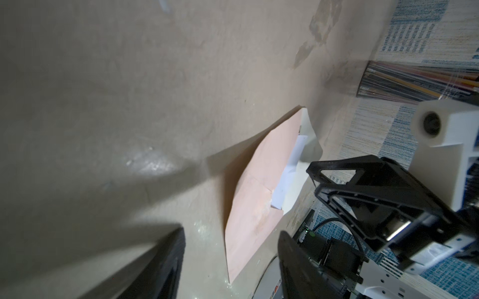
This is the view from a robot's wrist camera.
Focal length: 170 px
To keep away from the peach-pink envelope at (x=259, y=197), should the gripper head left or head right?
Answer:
Left.
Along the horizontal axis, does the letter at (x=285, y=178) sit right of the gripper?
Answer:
Yes.
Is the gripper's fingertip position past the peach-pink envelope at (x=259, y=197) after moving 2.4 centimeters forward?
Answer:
No.
